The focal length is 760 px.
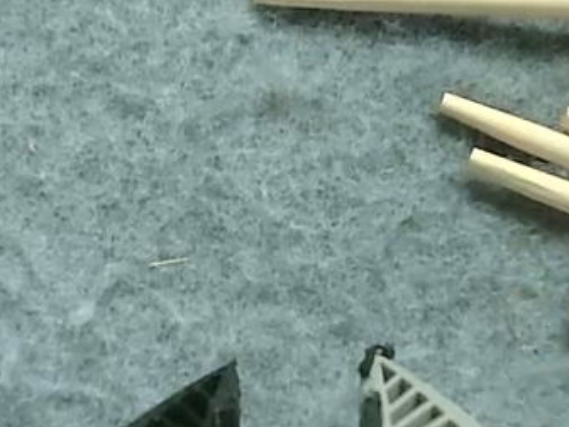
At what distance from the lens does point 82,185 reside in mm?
151

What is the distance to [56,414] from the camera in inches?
5.52

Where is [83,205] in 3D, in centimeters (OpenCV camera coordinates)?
(-3.9, -0.1, 15.0)

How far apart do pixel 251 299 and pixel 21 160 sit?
5.4 cm

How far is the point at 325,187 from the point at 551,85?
48 mm

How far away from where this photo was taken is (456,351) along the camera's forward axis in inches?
5.50

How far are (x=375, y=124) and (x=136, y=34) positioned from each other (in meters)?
0.052

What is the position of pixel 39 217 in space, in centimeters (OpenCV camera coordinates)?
(-4.8, 0.1, 14.9)

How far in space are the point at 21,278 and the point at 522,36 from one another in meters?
0.108

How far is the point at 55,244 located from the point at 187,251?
26 mm

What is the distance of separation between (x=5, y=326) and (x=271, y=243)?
0.053 meters

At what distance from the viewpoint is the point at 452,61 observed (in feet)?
0.502

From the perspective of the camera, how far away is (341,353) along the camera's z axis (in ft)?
0.461

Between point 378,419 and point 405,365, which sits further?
point 405,365

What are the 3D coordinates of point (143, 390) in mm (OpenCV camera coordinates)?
(-26, 33, 141)

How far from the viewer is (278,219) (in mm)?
147

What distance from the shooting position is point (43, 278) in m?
0.147

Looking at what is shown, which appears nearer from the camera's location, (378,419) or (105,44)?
(378,419)

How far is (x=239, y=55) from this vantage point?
6.12 inches

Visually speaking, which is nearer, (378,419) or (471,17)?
(378,419)

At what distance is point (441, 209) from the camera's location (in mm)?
146
